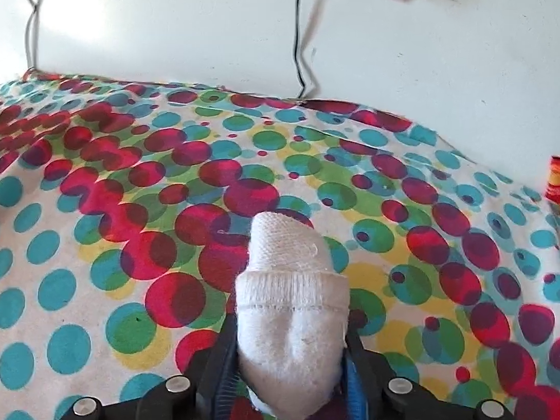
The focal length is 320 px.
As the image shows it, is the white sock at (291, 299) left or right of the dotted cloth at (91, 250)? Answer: Right
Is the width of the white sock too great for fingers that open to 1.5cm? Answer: Yep
